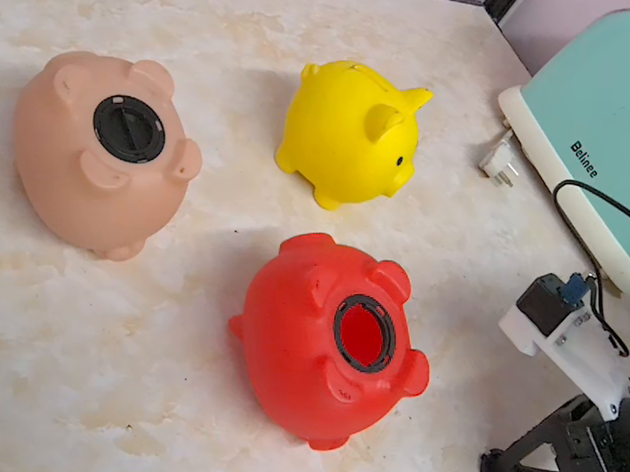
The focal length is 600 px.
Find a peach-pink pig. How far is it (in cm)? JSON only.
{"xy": [101, 151], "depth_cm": 33.8}
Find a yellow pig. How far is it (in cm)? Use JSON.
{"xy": [352, 142], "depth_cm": 47.2}
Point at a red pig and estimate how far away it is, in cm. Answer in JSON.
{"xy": [322, 345], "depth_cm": 33.0}
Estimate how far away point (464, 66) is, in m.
0.767
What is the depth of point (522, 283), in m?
0.585
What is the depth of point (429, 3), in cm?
82.7
